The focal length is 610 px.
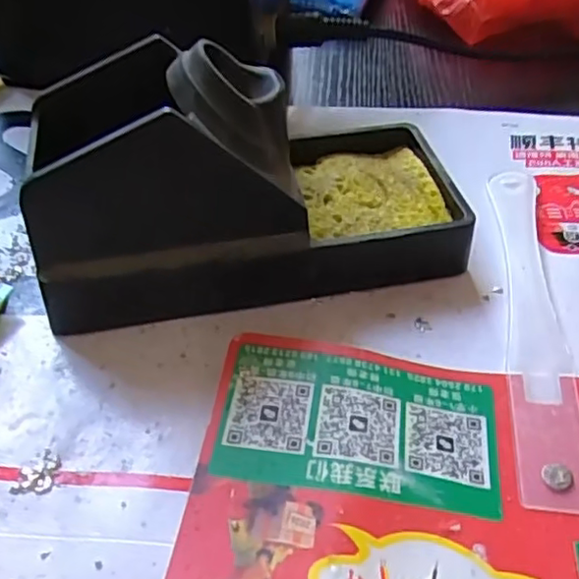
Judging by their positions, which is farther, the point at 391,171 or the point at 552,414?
the point at 391,171

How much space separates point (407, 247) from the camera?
0.218 metres

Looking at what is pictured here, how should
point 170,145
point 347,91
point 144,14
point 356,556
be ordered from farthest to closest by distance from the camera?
point 347,91 → point 144,14 → point 170,145 → point 356,556

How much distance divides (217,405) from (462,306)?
0.097m

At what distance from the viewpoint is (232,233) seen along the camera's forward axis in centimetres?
20.5

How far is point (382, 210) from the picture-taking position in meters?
0.235

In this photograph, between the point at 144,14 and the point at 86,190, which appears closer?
the point at 86,190

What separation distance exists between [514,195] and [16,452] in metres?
0.213

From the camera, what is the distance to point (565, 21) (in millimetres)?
379

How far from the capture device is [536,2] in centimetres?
36.8

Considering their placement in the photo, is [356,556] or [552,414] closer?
[356,556]

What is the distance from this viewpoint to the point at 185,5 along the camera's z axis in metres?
0.291

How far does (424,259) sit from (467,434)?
6.9 centimetres

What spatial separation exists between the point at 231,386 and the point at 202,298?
3.9 centimetres

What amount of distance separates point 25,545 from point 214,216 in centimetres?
10.8

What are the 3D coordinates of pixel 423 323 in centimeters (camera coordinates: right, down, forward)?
(4.7, 1.2, 21.7)

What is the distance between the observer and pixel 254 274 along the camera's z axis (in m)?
0.213

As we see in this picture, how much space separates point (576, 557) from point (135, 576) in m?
0.110

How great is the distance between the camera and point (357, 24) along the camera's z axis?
305 millimetres

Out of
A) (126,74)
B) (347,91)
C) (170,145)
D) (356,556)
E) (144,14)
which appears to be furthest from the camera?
(347,91)

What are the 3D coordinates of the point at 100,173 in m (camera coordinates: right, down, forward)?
(-0.056, -0.034, 0.183)

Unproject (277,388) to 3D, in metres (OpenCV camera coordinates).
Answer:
(-0.004, 0.030, 0.188)

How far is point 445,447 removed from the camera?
0.588 ft
